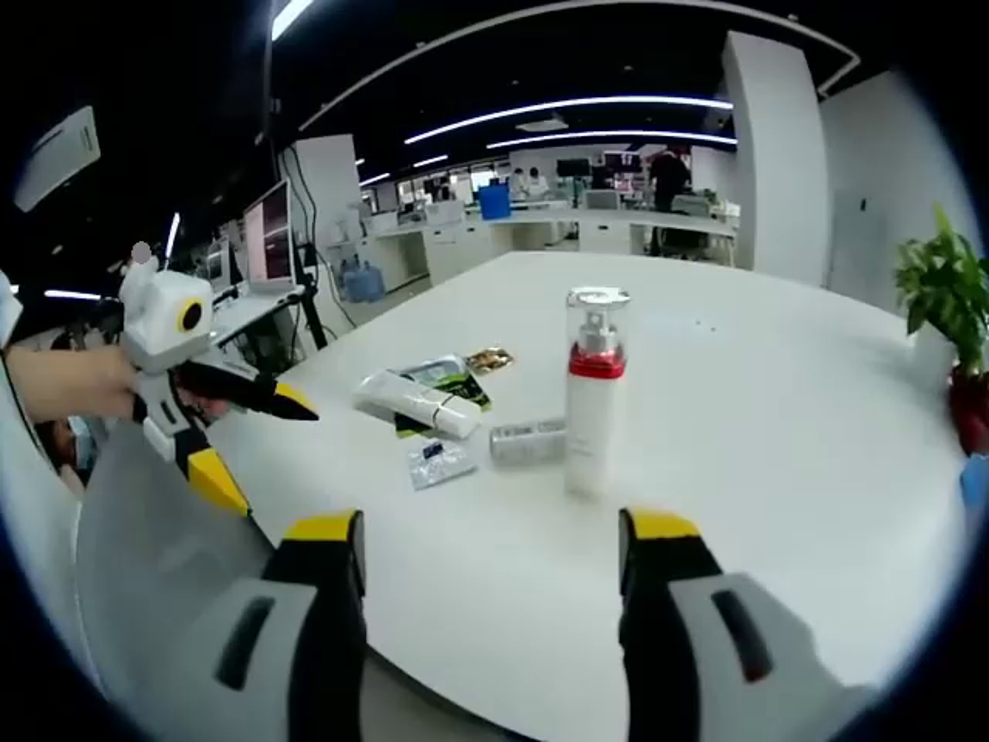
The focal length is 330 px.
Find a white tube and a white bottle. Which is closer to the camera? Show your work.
White tube: at (441, 410), depth ≈ 34.3 cm
White bottle: at (595, 374), depth ≈ 19.5 cm
Comparison: 19.5 < 34.3
Closer to the camera: white bottle
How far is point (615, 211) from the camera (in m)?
3.008
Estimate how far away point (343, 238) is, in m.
3.662
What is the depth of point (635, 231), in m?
2.159
